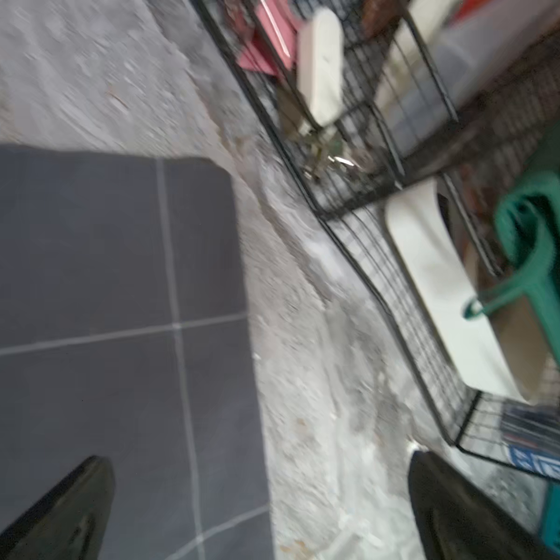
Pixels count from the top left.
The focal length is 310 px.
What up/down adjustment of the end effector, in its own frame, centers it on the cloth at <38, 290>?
Go 2.3 cm up.

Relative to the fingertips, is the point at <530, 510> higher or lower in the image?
In the image, the point at <530, 510> appears lower than the fingertips.

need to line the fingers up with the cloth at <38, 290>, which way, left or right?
Easy: left.

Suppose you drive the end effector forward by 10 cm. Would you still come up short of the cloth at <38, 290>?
no

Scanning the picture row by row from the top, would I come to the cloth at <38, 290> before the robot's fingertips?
Yes.

